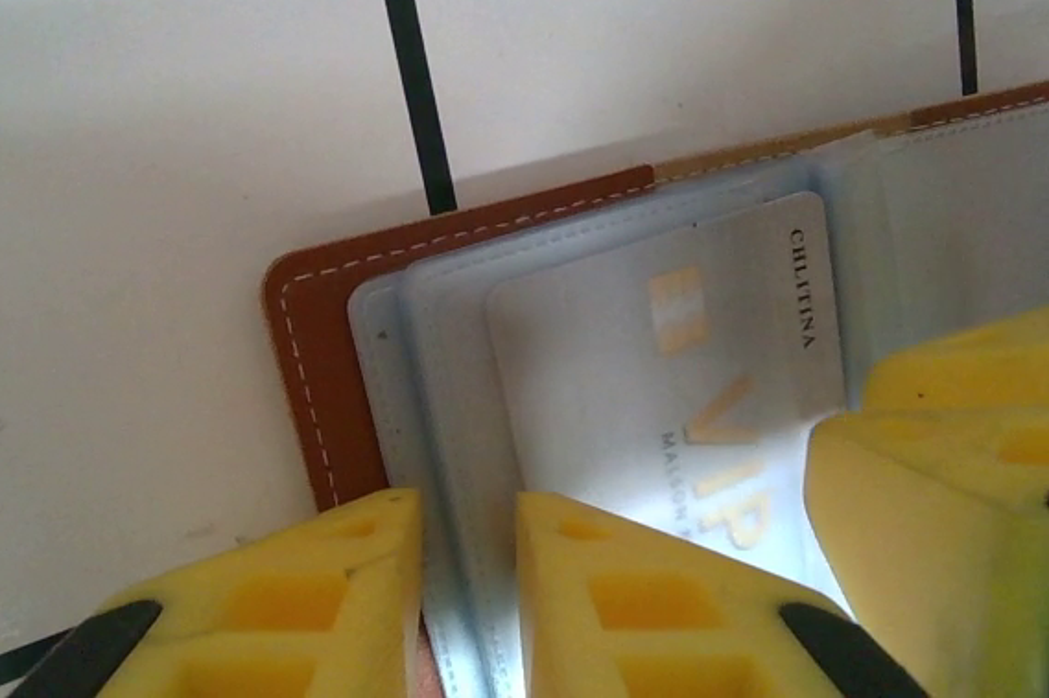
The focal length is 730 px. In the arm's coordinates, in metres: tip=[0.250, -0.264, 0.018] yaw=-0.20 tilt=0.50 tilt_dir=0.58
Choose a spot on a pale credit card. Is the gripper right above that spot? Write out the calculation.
Pale credit card: pixel (671, 361)
Going straight down, the gripper lands at: (468, 525)
Offset right in the picture ≈ 0.029 m
Offset up in the picture ≈ 0.019 m
Picture right, in the arm's axes = (cos(yaw), sin(yaw)) = (cos(-0.20), sin(-0.20)) = (0.980, -0.199)
Picture up, in the arm's axes = (-sin(yaw), cos(yaw)) = (0.199, 0.980)
Move = offset right × picture right + offset up × picture up = 0.029 × (0.980, -0.199) + 0.019 × (0.199, 0.980) = (0.032, 0.013) m
Goal = tip + move = (0.250, -0.264) + (0.032, 0.013) = (0.282, -0.251) m
Distance to move = √(0.032² + 0.013²) = 0.035 m
Lined up (within 0.02 m)? 0.035 ≥ 0.02, so no
